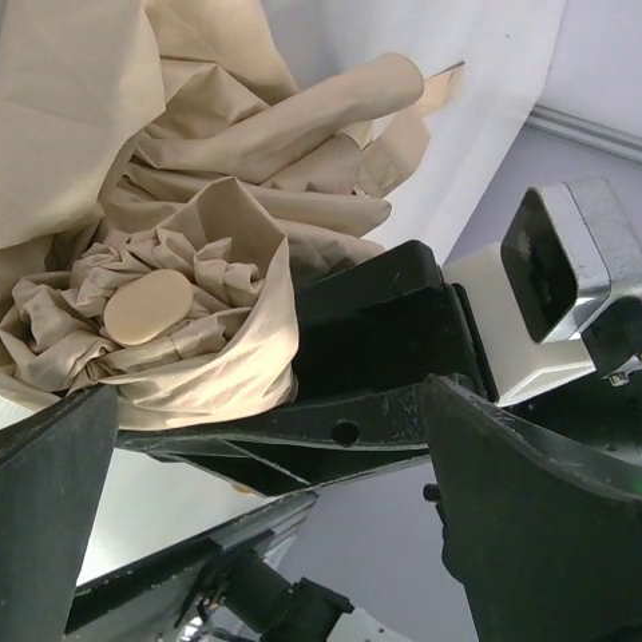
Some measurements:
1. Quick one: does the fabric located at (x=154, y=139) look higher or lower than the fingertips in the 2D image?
higher
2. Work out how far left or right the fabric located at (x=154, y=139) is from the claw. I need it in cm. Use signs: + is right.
-3.6
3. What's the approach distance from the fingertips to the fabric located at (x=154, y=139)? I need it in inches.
2.8
